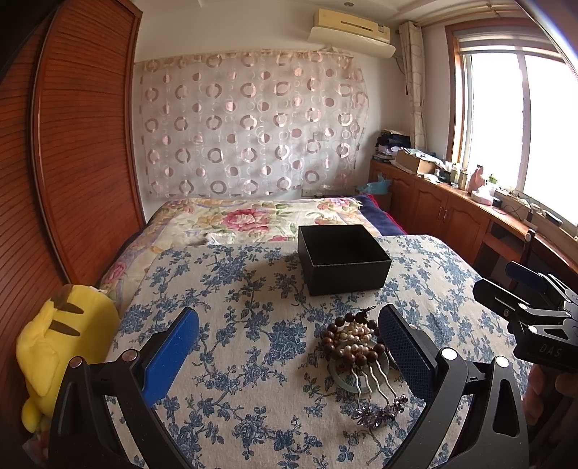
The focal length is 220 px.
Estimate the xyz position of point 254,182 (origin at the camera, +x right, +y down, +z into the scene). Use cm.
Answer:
(-34.4, -63.2, 213.5)

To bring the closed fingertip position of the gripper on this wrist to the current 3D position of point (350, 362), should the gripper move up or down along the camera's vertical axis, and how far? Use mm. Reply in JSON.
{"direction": "down", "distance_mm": 93}

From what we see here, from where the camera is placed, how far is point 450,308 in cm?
29.2

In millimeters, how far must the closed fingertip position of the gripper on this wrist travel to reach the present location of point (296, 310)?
186

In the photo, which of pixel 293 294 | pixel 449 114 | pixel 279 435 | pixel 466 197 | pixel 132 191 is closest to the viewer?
pixel 279 435

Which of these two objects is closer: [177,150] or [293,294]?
[293,294]

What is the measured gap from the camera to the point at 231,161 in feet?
6.506

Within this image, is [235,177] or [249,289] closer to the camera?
[249,289]

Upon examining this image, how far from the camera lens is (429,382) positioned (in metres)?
0.054

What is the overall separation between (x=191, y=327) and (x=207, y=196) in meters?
2.221

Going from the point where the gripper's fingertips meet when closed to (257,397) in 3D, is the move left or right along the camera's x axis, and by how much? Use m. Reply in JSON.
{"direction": "left", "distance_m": 0.033}

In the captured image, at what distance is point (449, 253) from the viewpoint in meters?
0.442

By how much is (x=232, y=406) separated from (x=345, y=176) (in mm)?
2306

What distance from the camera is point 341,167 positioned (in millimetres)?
2172

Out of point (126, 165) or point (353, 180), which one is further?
point (353, 180)

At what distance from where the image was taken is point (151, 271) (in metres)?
0.366

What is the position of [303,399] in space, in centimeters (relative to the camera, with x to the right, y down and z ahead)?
(1.6, 16.2, 19.2)

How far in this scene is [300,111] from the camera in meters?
1.847

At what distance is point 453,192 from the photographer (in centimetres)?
122.7

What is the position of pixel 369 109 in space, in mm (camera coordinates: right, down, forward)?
(853, -1432, 1909)

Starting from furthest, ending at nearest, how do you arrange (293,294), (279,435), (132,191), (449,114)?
(449,114), (132,191), (293,294), (279,435)

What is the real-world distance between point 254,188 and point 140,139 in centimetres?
131.9

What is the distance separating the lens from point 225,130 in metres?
1.822

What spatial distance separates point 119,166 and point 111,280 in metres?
0.652

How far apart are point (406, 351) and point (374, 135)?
249.6 cm

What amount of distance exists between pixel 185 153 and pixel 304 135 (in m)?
1.170

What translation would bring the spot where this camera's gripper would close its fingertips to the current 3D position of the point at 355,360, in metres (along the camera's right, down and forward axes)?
(0.074, 0.093, 0.085)
